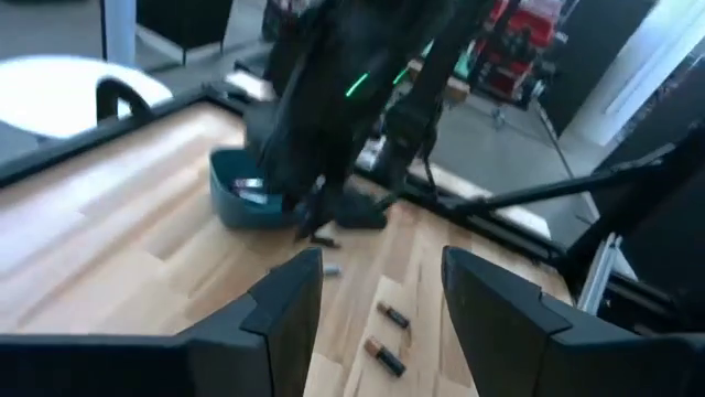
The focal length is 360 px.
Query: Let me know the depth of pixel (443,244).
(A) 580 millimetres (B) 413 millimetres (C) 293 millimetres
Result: (A) 580 millimetres
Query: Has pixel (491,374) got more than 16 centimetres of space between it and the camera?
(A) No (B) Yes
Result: (A) No
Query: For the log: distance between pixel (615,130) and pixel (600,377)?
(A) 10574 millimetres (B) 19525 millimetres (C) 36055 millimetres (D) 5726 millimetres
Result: (D) 5726 millimetres
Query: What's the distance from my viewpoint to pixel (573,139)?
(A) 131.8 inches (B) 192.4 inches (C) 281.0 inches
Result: (B) 192.4 inches
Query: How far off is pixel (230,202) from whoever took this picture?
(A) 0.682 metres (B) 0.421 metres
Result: (B) 0.421 metres
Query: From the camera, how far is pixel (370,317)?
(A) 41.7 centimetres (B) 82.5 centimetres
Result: (A) 41.7 centimetres
